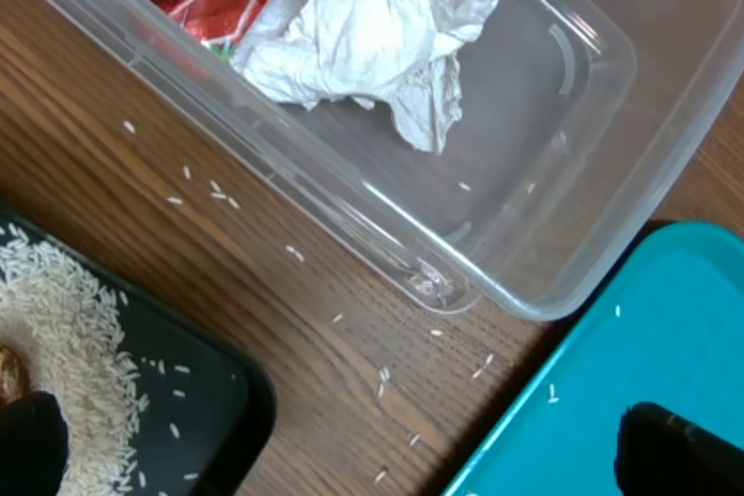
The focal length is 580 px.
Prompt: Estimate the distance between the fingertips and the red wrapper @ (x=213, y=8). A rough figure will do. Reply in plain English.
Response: The distance separating the red wrapper @ (x=213, y=8) from the fingertips is 21 cm.

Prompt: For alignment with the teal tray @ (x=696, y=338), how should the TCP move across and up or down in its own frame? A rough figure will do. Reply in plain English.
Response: The in-plane displacement from the gripper axis to the teal tray @ (x=696, y=338) amounts to 19 cm to the right and 12 cm down.

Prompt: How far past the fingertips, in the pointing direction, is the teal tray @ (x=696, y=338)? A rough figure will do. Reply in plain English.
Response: The gripper's remaining advance to be level with the teal tray @ (x=696, y=338) is 18 cm.

